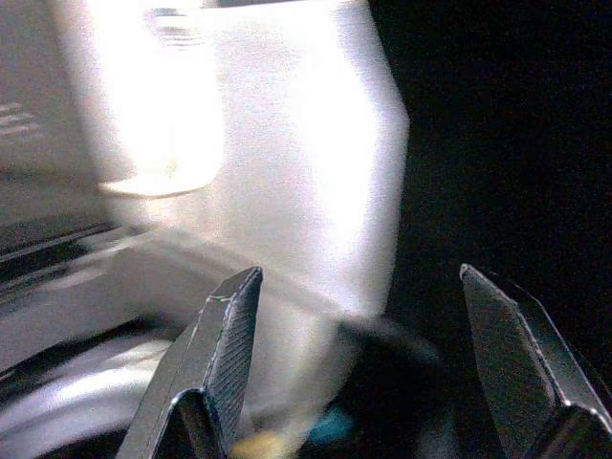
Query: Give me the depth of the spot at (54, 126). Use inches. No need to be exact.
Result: 15 in.
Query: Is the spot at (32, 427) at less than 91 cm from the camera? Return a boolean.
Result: True
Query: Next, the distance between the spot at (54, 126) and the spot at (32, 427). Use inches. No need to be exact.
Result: 12 in.
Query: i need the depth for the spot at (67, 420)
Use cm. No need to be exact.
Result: 42 cm.
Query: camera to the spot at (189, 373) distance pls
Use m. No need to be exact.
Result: 0.07 m.
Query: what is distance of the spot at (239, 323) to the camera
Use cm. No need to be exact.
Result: 9 cm.
